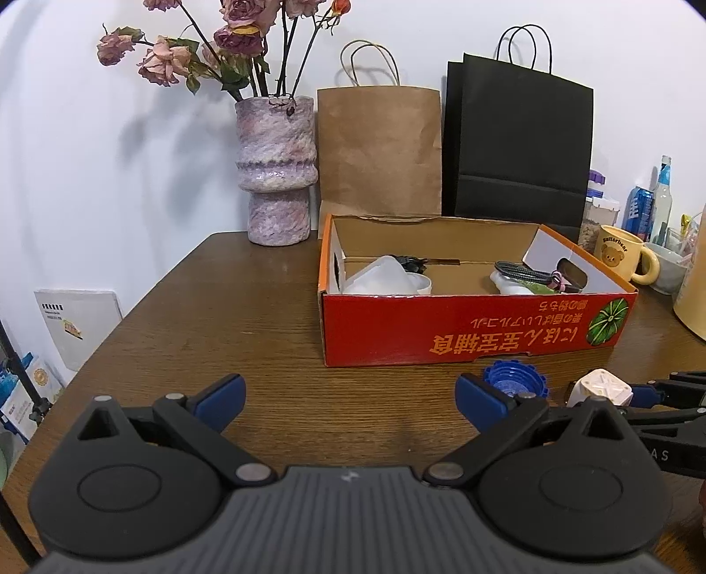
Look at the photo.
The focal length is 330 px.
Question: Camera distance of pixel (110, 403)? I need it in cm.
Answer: Approximately 7.4 cm.

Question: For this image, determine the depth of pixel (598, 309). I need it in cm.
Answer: Estimated at 25.5 cm.

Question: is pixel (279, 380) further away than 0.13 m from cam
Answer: Yes.

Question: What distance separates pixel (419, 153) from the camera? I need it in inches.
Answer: Somewhere near 19.4 in.

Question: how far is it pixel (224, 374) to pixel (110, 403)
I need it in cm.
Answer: Close to 19.5 cm.

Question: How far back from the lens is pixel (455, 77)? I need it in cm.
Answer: About 43.7 cm.

